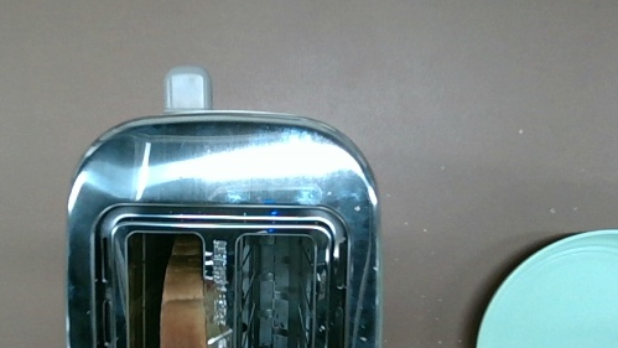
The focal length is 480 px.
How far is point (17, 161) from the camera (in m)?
0.410
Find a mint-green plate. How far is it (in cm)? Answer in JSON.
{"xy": [562, 336], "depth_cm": 39.5}
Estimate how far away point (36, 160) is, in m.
0.409
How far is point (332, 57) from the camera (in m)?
0.388
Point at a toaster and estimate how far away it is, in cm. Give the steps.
Location: (270, 193)
Endpoints: (68, 294), (380, 294)
Size in the image = 380 - 68 = 312 px
Physical size: about 14.8 cm
Depth = focal length * physical size / size in the image = 480 * 14.8 / 312 = 22.8 cm
